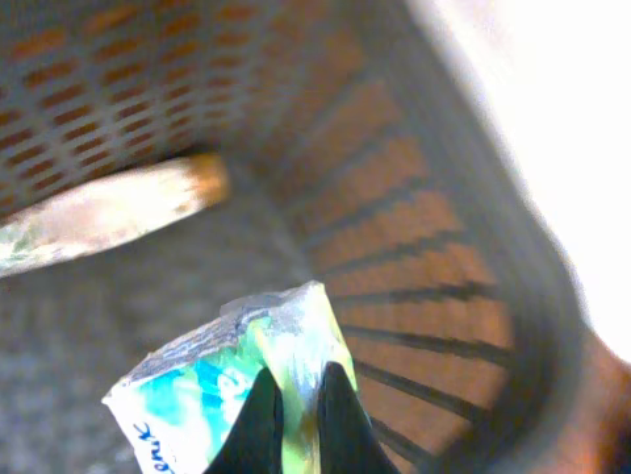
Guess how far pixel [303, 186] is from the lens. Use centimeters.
It's about 36.3 cm away.

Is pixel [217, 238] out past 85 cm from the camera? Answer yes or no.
No

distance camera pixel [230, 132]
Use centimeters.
About 39.3 cm from the camera.

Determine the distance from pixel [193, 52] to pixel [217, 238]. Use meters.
Somewhere around 0.175 m.

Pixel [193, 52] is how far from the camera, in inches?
Pixel [193, 52] sits about 10.9 in away.

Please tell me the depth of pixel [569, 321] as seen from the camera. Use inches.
Maybe 8.0 in.

